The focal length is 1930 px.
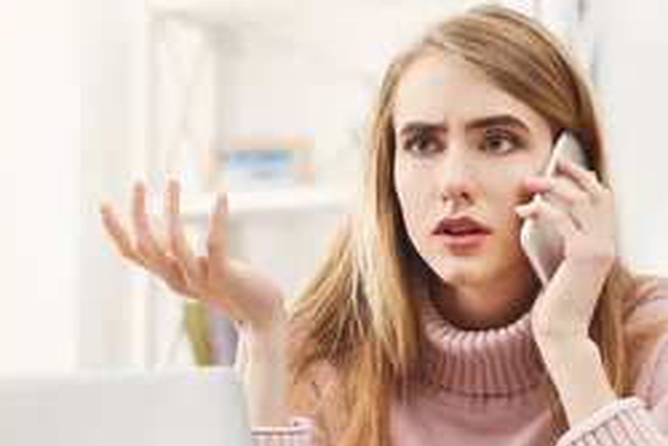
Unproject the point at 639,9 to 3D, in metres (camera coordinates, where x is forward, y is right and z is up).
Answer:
(3.17, 0.49, 0.35)

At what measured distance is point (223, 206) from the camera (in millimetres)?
1475

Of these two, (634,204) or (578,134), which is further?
(634,204)

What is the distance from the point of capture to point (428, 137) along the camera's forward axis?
1848mm

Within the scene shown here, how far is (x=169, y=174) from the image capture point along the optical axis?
3.42 m

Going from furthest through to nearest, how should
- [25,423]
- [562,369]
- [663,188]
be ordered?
1. [663,188]
2. [562,369]
3. [25,423]

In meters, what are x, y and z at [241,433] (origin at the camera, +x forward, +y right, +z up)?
(1.09, -0.05, -0.12)

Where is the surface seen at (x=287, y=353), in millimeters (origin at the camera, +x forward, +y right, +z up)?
(1793, -43, -122)

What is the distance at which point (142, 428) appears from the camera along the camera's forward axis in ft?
3.67

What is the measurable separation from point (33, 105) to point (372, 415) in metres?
1.80

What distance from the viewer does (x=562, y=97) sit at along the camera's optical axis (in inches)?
72.5

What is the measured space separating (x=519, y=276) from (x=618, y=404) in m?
0.36

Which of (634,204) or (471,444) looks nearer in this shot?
(471,444)

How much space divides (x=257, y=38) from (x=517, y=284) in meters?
1.71

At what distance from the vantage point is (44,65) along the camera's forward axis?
3.46 metres

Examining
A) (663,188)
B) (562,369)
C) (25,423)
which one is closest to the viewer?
(25,423)

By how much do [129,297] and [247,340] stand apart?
1.82 metres

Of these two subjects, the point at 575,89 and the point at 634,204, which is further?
the point at 634,204

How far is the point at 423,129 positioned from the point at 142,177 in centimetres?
157

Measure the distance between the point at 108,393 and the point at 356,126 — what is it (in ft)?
7.33

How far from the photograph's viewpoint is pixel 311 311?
6.43 feet

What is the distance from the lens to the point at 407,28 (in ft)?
11.1

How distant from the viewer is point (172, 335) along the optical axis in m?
3.36
